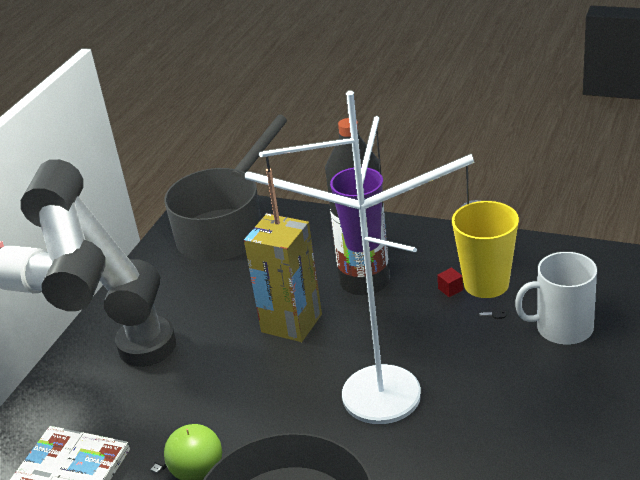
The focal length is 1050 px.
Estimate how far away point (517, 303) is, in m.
1.63
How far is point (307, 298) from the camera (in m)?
1.70
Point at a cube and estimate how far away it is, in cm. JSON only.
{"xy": [450, 282], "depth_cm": 174.3}
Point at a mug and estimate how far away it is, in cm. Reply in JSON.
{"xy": [561, 303], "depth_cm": 159.1}
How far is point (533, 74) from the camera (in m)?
4.09
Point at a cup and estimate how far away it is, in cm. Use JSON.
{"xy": [351, 215], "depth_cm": 150.9}
